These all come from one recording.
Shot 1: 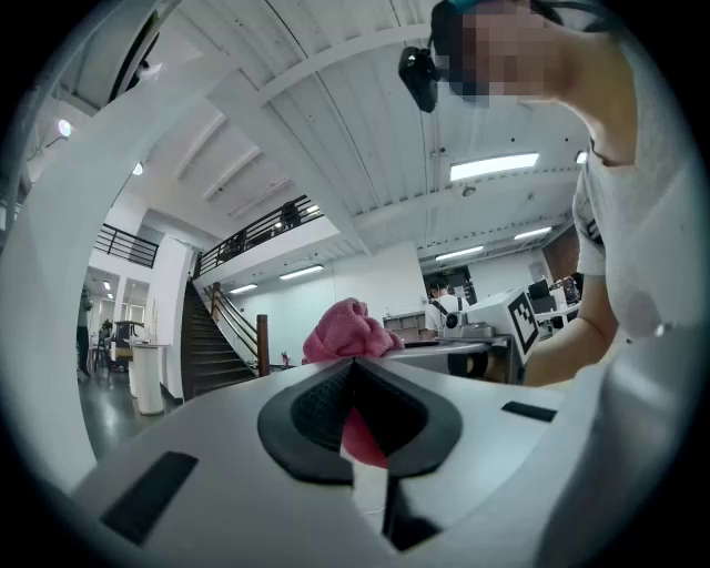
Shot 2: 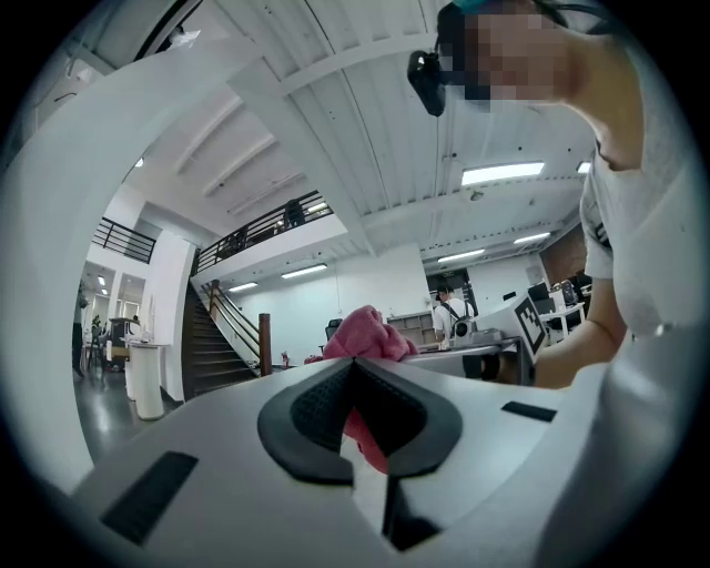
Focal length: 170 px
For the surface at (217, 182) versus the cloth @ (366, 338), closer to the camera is the cloth @ (366, 338).
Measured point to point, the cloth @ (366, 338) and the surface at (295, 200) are 12.8 ft apart.
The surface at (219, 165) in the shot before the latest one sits 10.7 ft from the camera.
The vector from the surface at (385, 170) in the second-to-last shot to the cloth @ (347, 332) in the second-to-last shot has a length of 7.3 ft.
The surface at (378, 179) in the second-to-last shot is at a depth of 6.3 ft.
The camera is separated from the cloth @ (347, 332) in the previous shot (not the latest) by 0.4 ft.
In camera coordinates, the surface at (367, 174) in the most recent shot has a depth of 6.0 ft.
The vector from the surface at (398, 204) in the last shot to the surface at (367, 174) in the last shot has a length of 2.6 ft.
